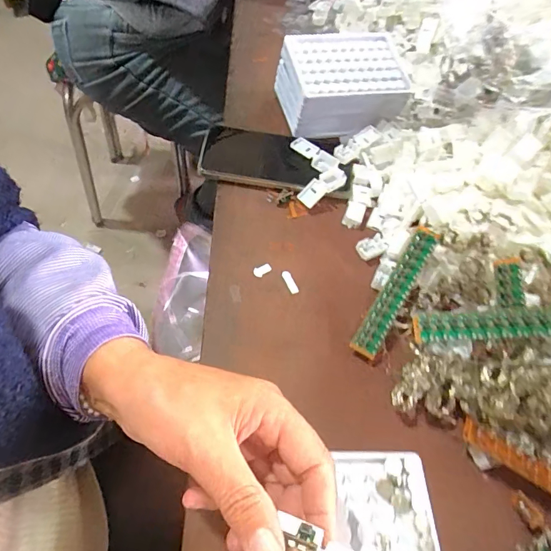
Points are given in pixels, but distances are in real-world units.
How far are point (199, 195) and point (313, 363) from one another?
0.795 meters

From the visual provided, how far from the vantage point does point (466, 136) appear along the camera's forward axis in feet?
1.481

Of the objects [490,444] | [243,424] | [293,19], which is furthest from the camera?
[293,19]

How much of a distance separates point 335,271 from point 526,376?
17.5 centimetres

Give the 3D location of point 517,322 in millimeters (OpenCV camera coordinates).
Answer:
(181, 35, 326)

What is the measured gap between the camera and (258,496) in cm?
19.8

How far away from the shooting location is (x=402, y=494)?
289mm

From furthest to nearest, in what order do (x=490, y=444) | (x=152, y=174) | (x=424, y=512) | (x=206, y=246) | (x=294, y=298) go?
(x=152, y=174)
(x=206, y=246)
(x=294, y=298)
(x=490, y=444)
(x=424, y=512)

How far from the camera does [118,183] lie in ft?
4.784

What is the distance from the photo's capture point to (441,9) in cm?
59.9

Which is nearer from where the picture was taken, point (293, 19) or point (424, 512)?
point (424, 512)

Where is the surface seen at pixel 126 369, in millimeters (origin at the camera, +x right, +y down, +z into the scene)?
(-86, 54, 232)

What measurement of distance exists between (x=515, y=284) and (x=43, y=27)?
8.739 ft

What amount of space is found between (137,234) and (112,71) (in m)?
0.577

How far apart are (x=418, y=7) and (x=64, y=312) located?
25.97 inches

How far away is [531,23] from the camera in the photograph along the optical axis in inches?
23.73

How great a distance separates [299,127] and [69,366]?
359 mm

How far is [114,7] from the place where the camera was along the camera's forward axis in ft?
2.265

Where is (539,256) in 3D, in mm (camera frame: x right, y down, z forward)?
(214, -16, 354)

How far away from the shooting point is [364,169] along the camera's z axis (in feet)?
1.556

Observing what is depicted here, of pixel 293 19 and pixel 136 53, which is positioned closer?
pixel 293 19

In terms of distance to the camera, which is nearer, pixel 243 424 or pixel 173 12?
pixel 243 424

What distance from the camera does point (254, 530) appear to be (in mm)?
192
